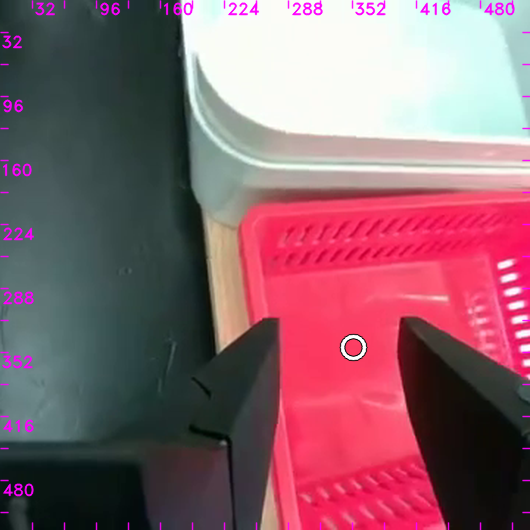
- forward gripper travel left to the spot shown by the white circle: 4.2 inches
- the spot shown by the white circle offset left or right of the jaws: right by 0.5 inches
